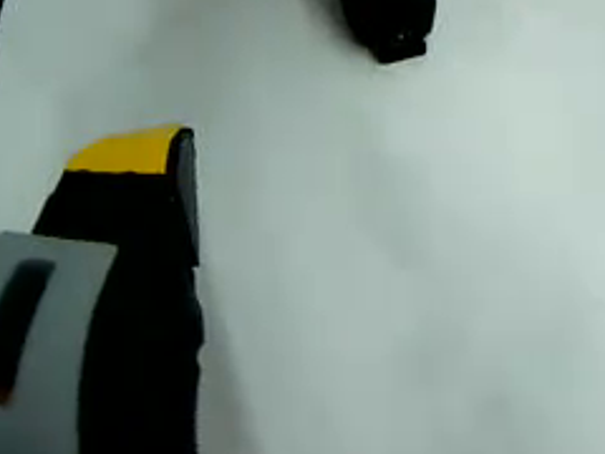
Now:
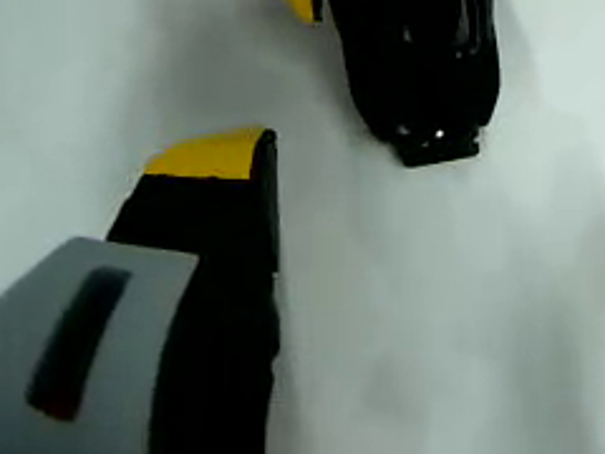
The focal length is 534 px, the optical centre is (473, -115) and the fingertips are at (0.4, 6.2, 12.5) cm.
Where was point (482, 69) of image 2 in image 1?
out of view
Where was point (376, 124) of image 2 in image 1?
[359, 31]
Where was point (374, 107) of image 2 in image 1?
[358, 25]
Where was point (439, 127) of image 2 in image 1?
[401, 31]
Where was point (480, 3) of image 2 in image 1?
out of view
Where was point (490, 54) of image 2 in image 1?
out of view
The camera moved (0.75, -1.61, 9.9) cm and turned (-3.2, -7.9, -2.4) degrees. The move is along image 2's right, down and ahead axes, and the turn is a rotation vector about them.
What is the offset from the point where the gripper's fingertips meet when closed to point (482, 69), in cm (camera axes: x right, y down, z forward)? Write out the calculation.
Same point in image 1: out of view, so can't triangulate
Depth ~ 13.8 cm
Right of the camera ~ 0.2 cm
Down from the camera ~ 5.0 cm
From the fingertips = (right, down, depth) - fingertips = (0.2, 5.0, 13.8) - (0.4, 6.2, 12.5) = (-0.2, -1.2, 1.3) cm
Between the fingers? maybe
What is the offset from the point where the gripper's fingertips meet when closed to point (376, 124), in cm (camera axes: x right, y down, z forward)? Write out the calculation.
Same point in image 1: (359, 31)
Lens distortion: noticeable, but triangulation still works here
With the camera's turn undone = (359, 31) rotated by (3.2, 7.9, 2.4) degrees = (430, -6)
Parallax in y = -6 - 124 = -130 px
Pixels from centre = -6 - (-115) = 109 px
Depth = (focal length * move down - pixels from centre * move ahead) / parallax = (534 * (-1.61) - 109 * 9.9) / (-130) = (-859.74 - 1079.1) / (-130) = -1938.84 / (-130) = 14.9 cm
Right of the camera ~ -2.9 cm
Down from the camera ~ 7.3 cm
From the fingertips = (right, down, depth) - fingertips = (-2.9, 7.3, 14.9) - (0.4, 6.2, 12.5) = (-3.3, 1.1, 2.4) cm
Between the fingers? no
